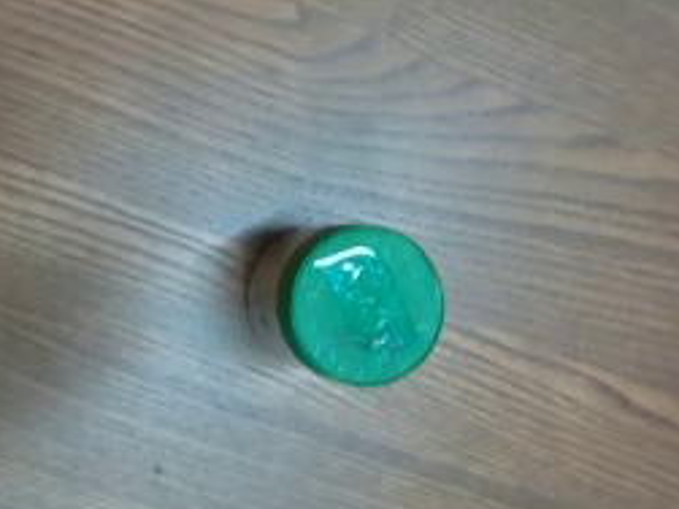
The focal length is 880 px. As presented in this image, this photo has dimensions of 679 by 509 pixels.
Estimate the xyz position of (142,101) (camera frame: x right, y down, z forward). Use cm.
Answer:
(-9.6, -7.4, 41.6)

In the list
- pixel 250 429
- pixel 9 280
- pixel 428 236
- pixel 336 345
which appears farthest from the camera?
pixel 428 236

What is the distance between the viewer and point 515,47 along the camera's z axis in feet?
1.555

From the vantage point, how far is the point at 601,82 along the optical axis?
48.9cm

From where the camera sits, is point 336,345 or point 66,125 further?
point 66,125

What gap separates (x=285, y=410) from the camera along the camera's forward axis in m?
0.437

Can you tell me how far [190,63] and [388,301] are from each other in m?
0.157

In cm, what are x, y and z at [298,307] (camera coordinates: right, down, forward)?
(-1.7, 2.1, 34.9)

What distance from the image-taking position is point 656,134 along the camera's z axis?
1.634ft

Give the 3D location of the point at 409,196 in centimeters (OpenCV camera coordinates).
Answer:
(3.4, -3.0, 45.6)

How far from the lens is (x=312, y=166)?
0.441 m

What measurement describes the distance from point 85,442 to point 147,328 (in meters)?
0.061

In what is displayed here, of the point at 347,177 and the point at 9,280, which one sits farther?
the point at 347,177

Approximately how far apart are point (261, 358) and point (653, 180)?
0.233 metres

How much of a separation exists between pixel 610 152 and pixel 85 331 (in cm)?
29.0

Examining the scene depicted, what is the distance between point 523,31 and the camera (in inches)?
18.72

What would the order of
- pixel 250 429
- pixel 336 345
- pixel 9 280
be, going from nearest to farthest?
1. pixel 336 345
2. pixel 9 280
3. pixel 250 429

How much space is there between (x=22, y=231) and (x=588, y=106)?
0.300 meters

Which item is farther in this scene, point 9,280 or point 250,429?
point 250,429

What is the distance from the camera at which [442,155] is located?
462 millimetres

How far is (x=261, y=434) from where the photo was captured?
433 mm

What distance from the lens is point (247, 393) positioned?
0.431 m

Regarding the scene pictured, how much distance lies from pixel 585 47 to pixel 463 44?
0.069 m
